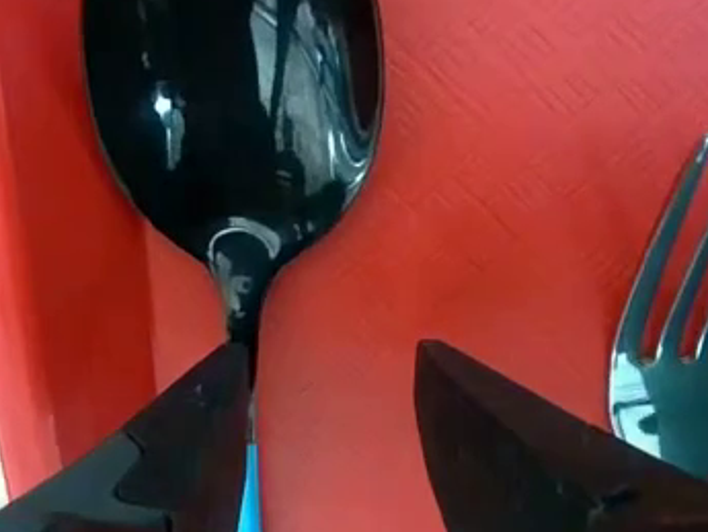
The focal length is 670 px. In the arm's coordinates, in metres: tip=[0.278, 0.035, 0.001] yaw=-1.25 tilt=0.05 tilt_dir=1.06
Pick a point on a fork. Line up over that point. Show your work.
Fork: pixel (680, 397)
Where the gripper would land: (331, 359)
Error right in the picture ≈ 0.061 m
Error up in the picture ≈ -0.007 m
Picture right, in the arm's axes = (cos(yaw), sin(yaw)) = (cos(-1.25), sin(-1.25)) = (0.315, -0.949)
Picture up, in the arm's axes = (-sin(yaw), cos(yaw)) = (0.949, 0.315)
Move = error right × picture right + error up × picture up = 0.061 × (0.315, -0.949) + (-0.007) × (0.949, 0.315) = (0.013, -0.060) m
Target = tip + move = (0.278, 0.035) + (0.013, -0.060) = (0.291, -0.025) m
Length of the move = √(0.013² + (-0.060)²) = 0.061 m
Lined up already (within 0.02 m)? 0.061 ≥ 0.02, so no
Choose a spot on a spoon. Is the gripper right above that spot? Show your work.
Spoon: pixel (232, 19)
Where the gripper would land: (331, 359)
Error right in the picture ≈ -0.015 m
Error up in the picture ≈ 0.056 m
Picture right, in the arm's axes = (cos(yaw), sin(yaw)) = (cos(-1.25), sin(-1.25)) = (0.315, -0.949)
Picture up, in the arm's axes = (-sin(yaw), cos(yaw)) = (0.949, 0.315)
Move = error right × picture right + error up × picture up = -0.015 × (0.315, -0.949) + 0.056 × (0.949, 0.315) = (0.048, 0.032) m
Target = tip + move = (0.278, 0.035) + (0.048, 0.032) = (0.326, 0.067) m
Length of the move = √(0.048² + 0.032²) = 0.058 m
Lined up (within 0.02 m)? 0.058 ≥ 0.02, so no
